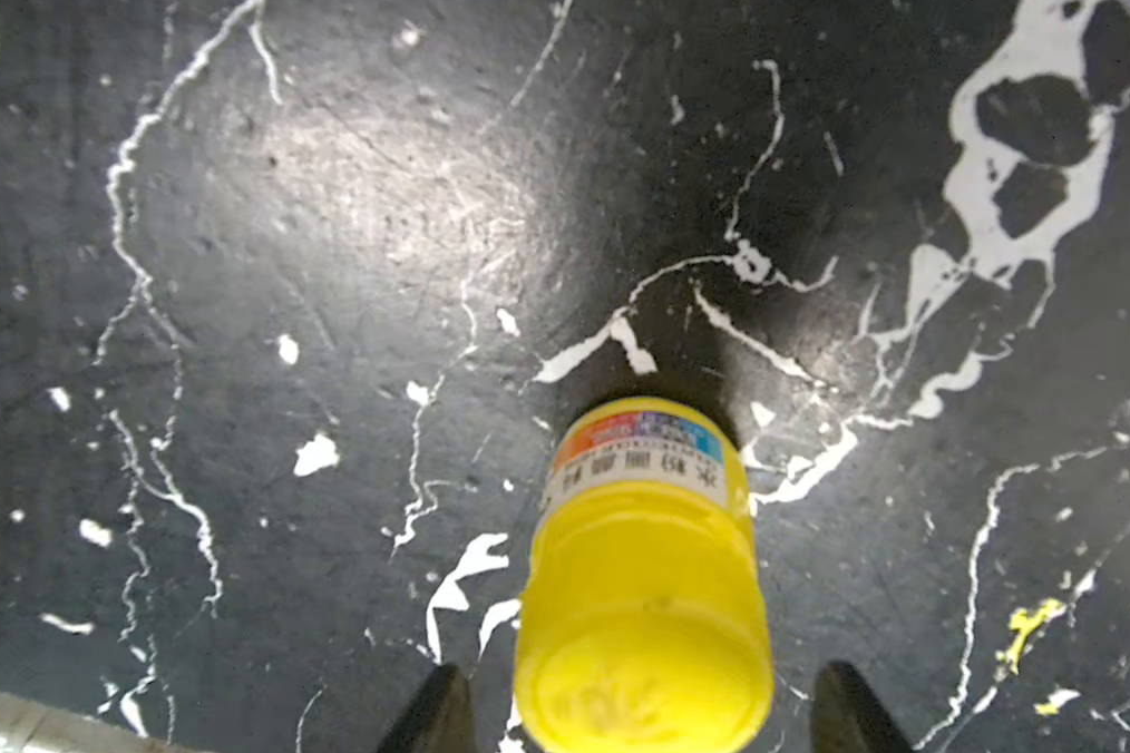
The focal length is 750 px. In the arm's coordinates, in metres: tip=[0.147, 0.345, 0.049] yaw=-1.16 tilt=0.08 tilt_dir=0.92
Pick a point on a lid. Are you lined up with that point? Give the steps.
Lid: pixel (643, 694)
Spot straight below the gripper: (652, 702)
Offset right in the image ≈ -0.001 m
Offset up in the image ≈ 0.005 m
Image right, in the arm's axes = (cos(yaw), sin(yaw)) = (cos(-1.16), sin(-1.16)) = (0.399, -0.917)
Image up, in the arm's axes = (-sin(yaw), cos(yaw)) = (0.917, 0.399)
Move = offset right × image right + offset up × image up = -0.001 × (0.399, -0.917) + 0.005 × (0.917, 0.399) = (0.004, 0.003) m
New position = tip + move = (0.147, 0.345) + (0.004, 0.003) = (0.151, 0.348) m
Distance to move = √(0.004² + 0.003²) = 0.005 m
Lined up (within 0.02 m)? 0.005 < 0.02, so yes
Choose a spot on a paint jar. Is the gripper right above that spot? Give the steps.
Paint jar: pixel (643, 494)
Spot straight below the gripper: (652, 702)
Offset right in the image ≈ -0.003 m
Offset up in the image ≈ 0.019 m
Image right, in the arm's axes = (cos(yaw), sin(yaw)) = (cos(-1.16), sin(-1.16)) = (0.399, -0.917)
Image up, in the arm's axes = (-sin(yaw), cos(yaw)) = (0.917, 0.399)
Move = offset right × image right + offset up × image up = -0.003 × (0.399, -0.917) + 0.019 × (0.917, 0.399) = (0.016, 0.010) m
New position = tip + move = (0.147, 0.345) + (0.016, 0.010) = (0.163, 0.355) m
Distance to move = √(0.016² + 0.010²) = 0.019 m
Lined up (within 0.02 m)? 0.019 < 0.02, so yes
